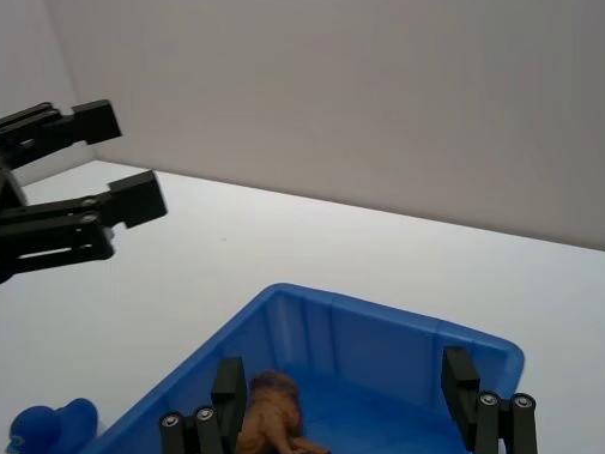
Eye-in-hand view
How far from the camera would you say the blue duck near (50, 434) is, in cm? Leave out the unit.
29.5
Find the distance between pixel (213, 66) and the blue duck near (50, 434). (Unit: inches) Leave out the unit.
18.5
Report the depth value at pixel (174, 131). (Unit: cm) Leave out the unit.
72.2
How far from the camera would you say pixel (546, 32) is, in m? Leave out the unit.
0.408
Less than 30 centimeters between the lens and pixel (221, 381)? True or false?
True.
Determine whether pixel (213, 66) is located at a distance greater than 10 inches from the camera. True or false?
True.
